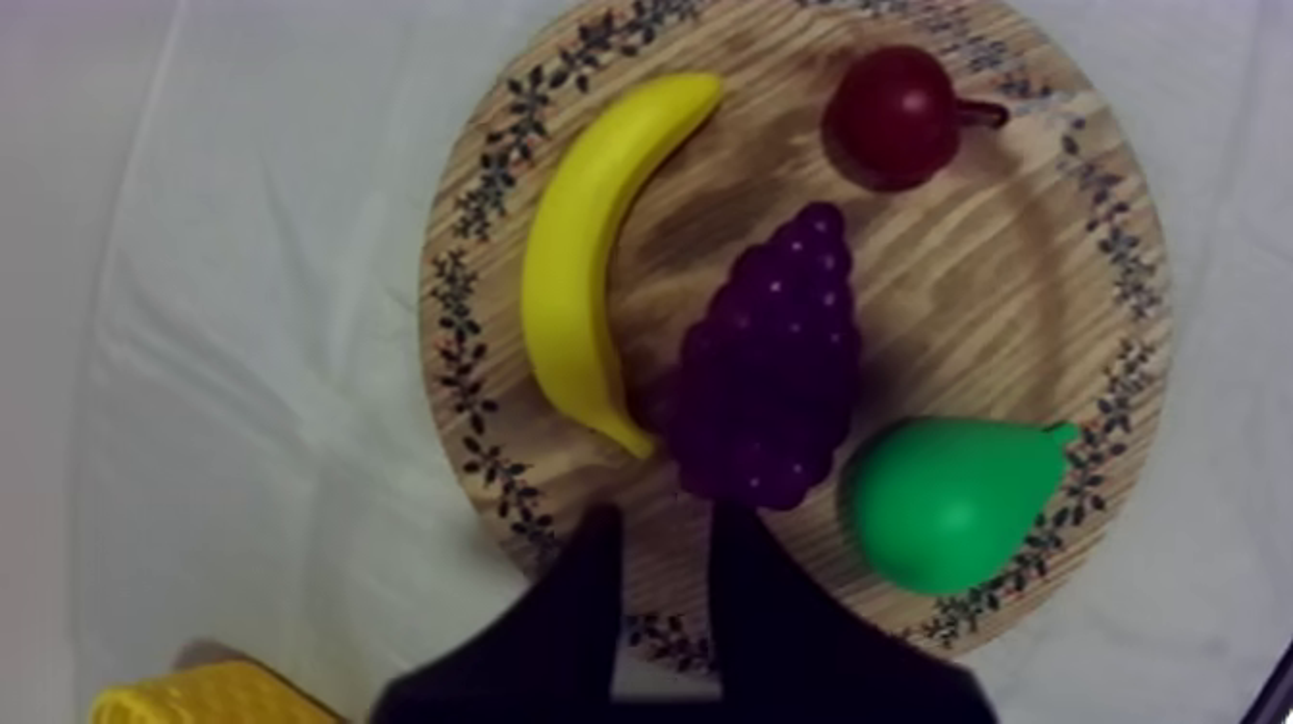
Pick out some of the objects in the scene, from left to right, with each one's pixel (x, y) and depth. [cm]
1. yellow banana: [583, 206], 27.6 cm
2. purple grape bunch: [768, 387], 25.1 cm
3. red cherry: [897, 114], 23.6 cm
4. green pear: [934, 505], 24.1 cm
5. round wooden plate: [1028, 282], 27.5 cm

